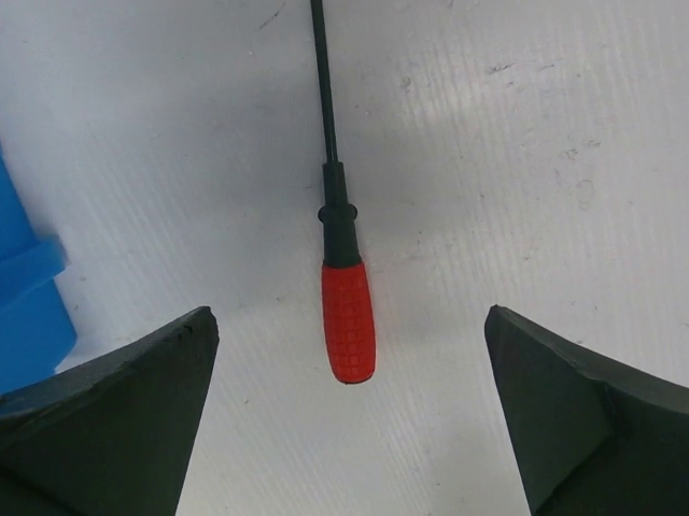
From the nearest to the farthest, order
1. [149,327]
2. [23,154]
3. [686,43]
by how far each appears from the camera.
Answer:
[686,43] → [23,154] → [149,327]

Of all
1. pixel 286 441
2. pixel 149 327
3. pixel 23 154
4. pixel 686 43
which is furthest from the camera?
pixel 286 441

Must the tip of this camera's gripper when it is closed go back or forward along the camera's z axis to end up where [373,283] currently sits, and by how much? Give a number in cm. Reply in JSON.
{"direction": "forward", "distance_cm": 6.7}

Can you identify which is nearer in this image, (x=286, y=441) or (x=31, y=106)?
(x=31, y=106)

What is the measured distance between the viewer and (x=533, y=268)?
0.210 metres

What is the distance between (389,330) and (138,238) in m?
0.124

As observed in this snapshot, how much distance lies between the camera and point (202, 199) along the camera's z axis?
205 millimetres

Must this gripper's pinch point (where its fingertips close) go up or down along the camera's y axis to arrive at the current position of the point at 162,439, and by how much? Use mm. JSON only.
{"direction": "down", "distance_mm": 22}

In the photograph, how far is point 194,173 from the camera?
0.662 feet

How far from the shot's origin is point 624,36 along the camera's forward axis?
0.175m

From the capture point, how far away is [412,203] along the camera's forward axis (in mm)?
202

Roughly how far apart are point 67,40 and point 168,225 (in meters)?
0.081

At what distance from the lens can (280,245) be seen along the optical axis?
0.212m

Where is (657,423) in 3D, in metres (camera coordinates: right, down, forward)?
(0.044, 0.023, 0.064)

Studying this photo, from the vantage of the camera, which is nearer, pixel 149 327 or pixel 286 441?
pixel 149 327

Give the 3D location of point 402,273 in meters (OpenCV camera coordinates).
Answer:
(0.027, 0.007, 0.214)

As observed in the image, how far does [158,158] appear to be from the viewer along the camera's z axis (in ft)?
0.657

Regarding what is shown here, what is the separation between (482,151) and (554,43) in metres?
0.048

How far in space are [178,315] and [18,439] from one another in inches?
6.61

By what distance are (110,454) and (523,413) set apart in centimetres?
9.4

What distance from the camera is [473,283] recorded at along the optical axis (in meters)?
0.214

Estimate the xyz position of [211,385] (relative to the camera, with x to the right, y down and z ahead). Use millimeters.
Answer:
(-68, 66, 240)

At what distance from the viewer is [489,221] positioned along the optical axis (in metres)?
0.204

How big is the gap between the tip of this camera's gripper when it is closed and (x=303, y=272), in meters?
0.071

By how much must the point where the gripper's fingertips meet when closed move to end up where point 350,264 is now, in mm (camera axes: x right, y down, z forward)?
(0, -16, 52)

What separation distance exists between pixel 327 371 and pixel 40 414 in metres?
0.173

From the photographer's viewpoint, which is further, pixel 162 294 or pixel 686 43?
pixel 162 294
